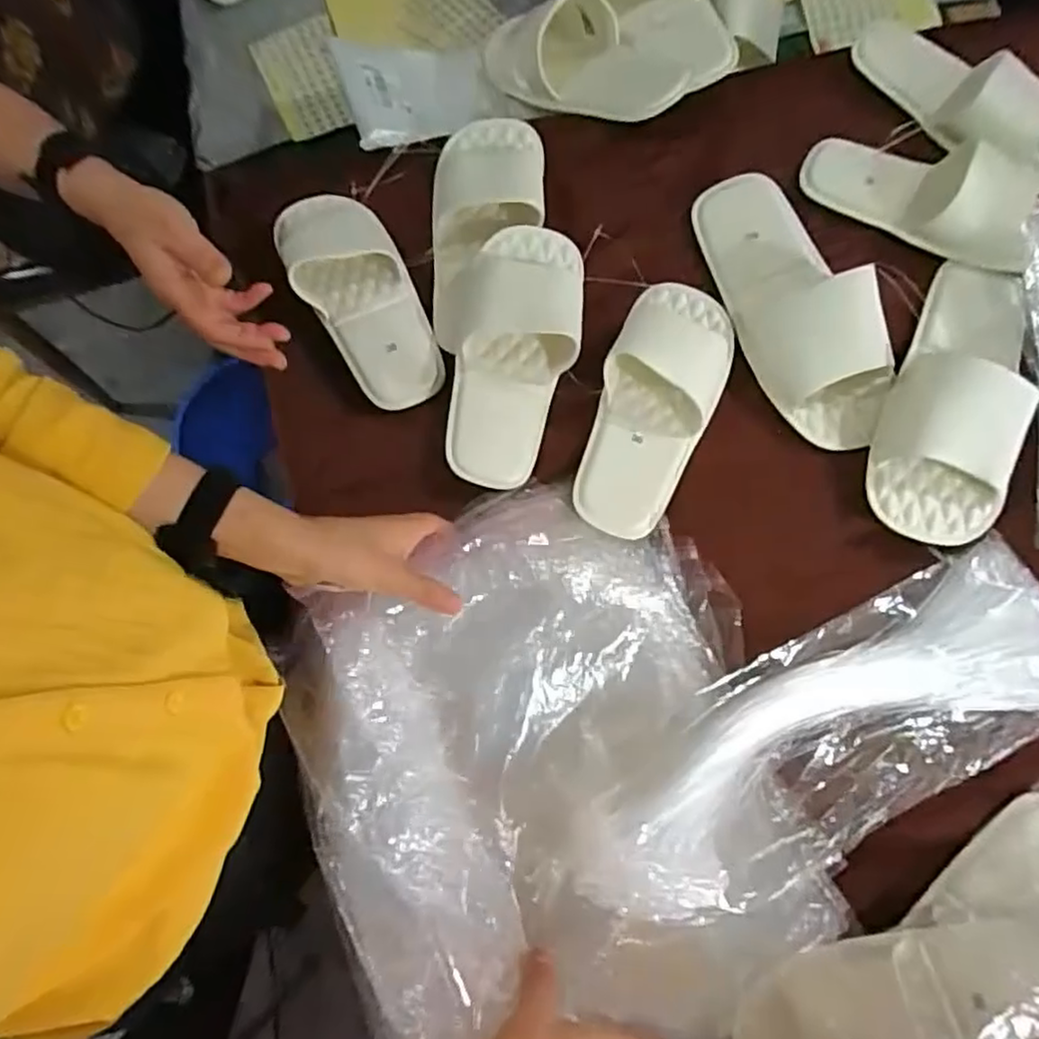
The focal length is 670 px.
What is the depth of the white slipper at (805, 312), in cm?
57.9
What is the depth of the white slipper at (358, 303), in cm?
60.0
